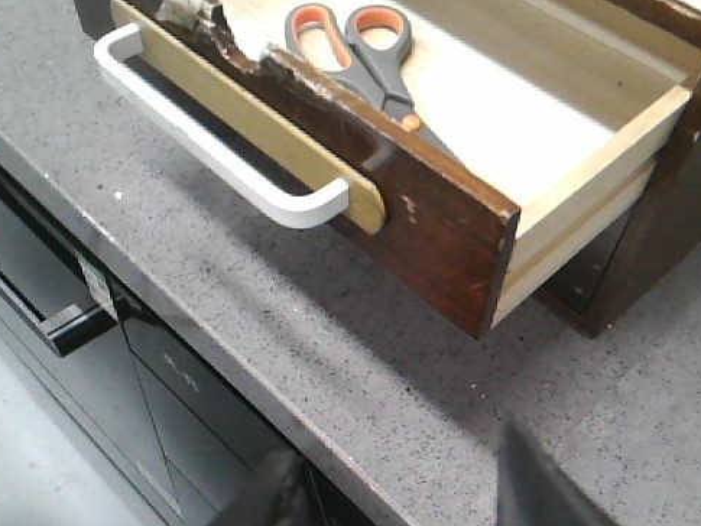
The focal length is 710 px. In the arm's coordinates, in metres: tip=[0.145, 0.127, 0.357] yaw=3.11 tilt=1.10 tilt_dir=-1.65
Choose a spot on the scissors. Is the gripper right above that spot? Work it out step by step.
Scissors: at (372, 71)
Spot straight below the gripper: below the image
Gap right in the image ≈ -0.006 m
Gap up in the image ≈ 0.315 m
Image right, in the arm's axes = (cos(yaw), sin(yaw)) = (cos(3.11), sin(3.11)) = (-1.000, 0.032)
Image up, in the arm's axes = (-sin(yaw), cos(yaw)) = (-0.032, -1.000)
Move = gap right × image right + gap up × image up = -0.006 × (-1.000, 0.032) + 0.315 × (-0.032, -1.000) = (-0.004, -0.315) m
New position = tip + move = (0.145, 0.127) + (-0.004, -0.315) = (0.141, -0.188) m
Distance to move = √((-0.004)² + (-0.315)²) = 0.315 m
Lined up (within 0.02 m)? 0.315 ≥ 0.02, so no
